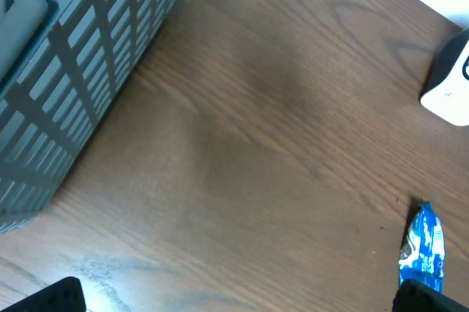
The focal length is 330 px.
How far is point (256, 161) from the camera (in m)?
0.42
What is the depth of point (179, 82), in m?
0.42
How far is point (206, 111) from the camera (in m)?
0.42
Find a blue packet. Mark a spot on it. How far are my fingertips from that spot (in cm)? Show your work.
Where the fingertips would meet: pixel (233, 296), depth ≈ 9.5 cm
Blue packet: pixel (421, 261), depth ≈ 44.3 cm
Forward = object depth - fingertip depth = 44.3 - 9.5 = 34.8 cm
Right of the fingertips ≈ 25.3 cm
Down from the fingertips ≈ 7.6 cm
Distance = √(forward² + right² + down²) = √(34.8² + 25.3² + 7.6²) = 43.7 cm
